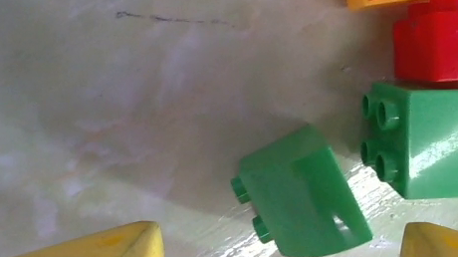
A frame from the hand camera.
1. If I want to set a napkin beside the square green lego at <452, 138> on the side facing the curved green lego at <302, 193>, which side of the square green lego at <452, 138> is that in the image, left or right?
left
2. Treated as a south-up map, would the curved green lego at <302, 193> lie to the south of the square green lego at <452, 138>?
no
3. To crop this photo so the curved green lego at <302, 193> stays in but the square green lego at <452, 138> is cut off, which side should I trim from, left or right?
right
